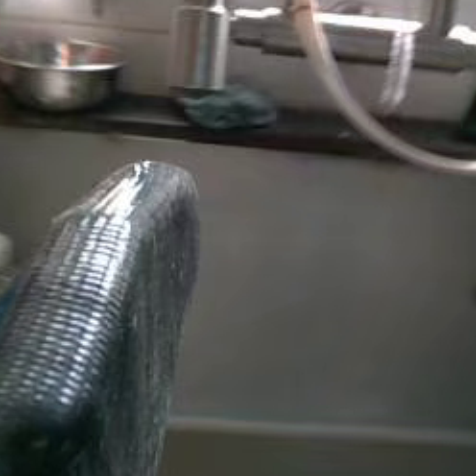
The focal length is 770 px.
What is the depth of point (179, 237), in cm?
9.0
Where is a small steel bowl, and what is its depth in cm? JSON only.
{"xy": [52, 75], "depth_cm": 49.5}
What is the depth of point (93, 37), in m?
0.542
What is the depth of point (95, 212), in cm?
7.7
